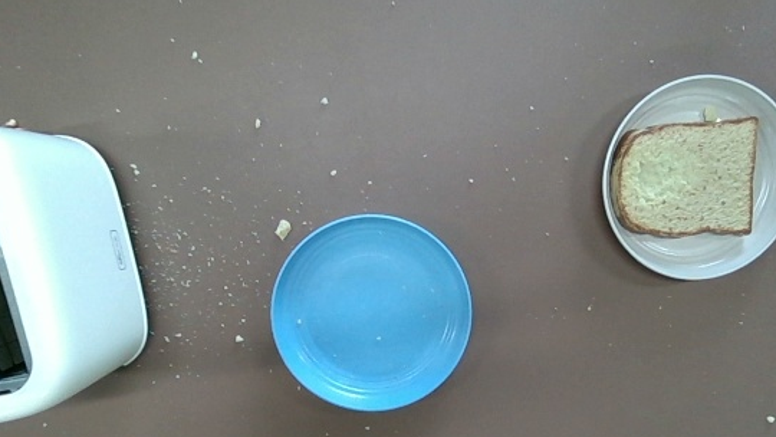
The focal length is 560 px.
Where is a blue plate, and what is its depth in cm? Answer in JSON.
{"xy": [370, 309], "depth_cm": 56.8}
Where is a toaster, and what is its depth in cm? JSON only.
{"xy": [29, 236], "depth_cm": 39.8}
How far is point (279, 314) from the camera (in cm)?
55.2
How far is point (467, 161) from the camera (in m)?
0.56
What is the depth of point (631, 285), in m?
0.58
